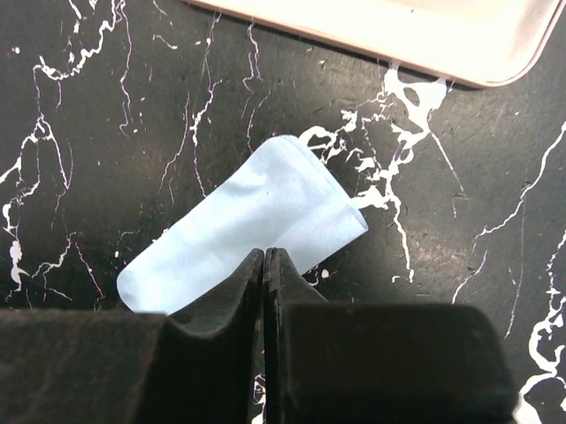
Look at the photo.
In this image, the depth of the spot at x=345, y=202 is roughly 16.7 cm.
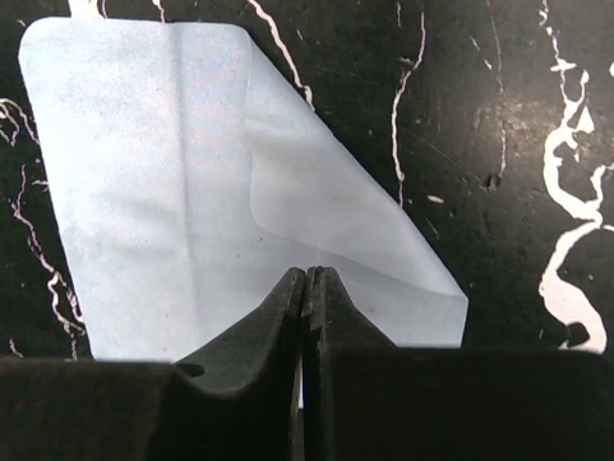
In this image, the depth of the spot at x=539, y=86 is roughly 12.3 cm.
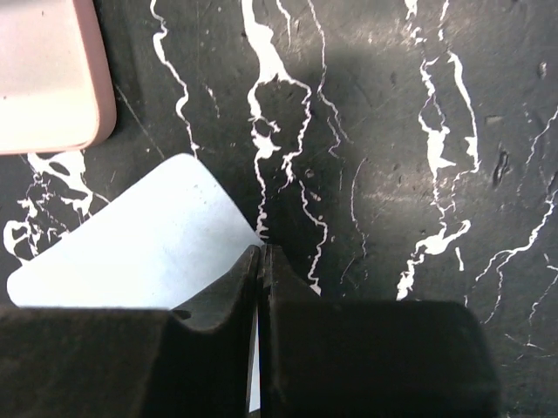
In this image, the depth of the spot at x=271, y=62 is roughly 12.4 cm.
